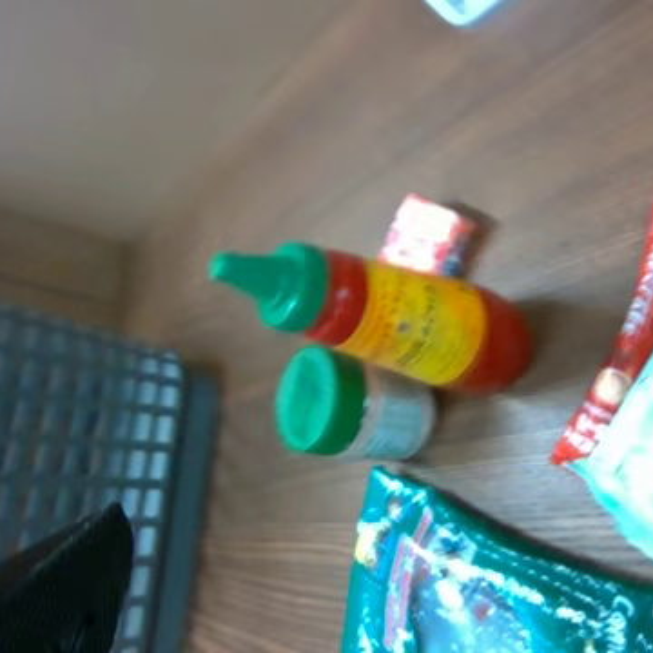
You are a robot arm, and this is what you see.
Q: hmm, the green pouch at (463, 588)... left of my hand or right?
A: right
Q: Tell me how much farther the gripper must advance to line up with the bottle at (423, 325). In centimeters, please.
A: 18.7
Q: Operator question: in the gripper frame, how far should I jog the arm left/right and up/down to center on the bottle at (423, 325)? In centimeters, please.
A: 0.3 right and 4.7 down
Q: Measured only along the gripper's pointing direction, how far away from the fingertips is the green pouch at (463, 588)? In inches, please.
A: 6.2
